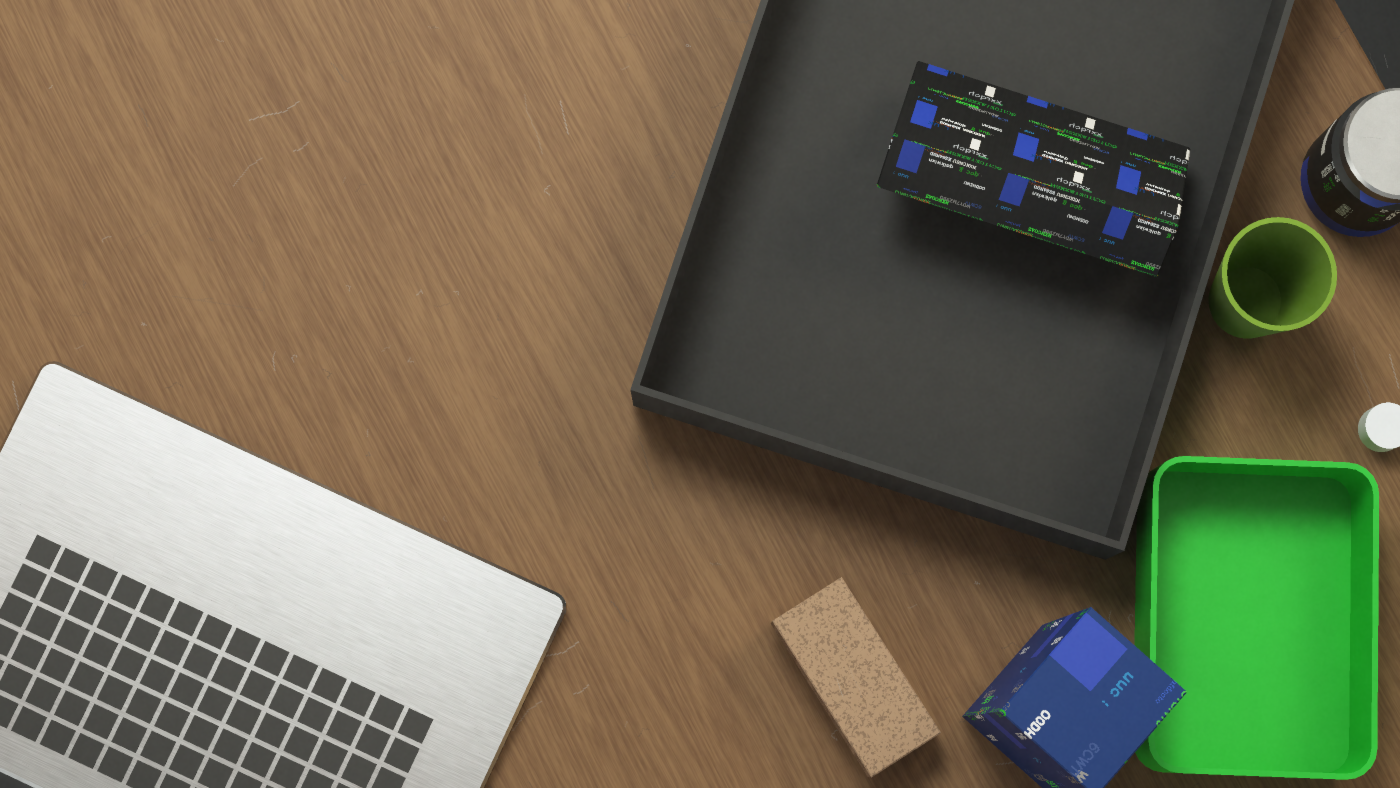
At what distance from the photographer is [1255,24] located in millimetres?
1707

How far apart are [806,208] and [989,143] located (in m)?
0.130

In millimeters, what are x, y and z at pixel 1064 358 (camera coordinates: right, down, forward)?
(222, -22, 1680)

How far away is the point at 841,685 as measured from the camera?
5.321 feet

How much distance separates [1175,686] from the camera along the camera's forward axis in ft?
4.758

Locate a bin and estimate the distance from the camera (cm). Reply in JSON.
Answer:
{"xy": [1261, 615], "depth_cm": 166.1}

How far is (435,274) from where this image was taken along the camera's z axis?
5.544 feet

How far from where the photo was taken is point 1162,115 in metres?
1.700

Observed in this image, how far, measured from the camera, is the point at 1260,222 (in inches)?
62.85

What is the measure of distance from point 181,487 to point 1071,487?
0.536m

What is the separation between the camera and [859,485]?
1.673 m

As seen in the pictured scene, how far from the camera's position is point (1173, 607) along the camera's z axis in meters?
1.661

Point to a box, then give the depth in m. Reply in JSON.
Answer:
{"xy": [1074, 703], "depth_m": 1.449}

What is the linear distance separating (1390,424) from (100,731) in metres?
0.792

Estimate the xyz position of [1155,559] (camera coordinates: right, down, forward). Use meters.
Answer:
(0.265, 0.096, 1.610)

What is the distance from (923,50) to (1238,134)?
199 mm
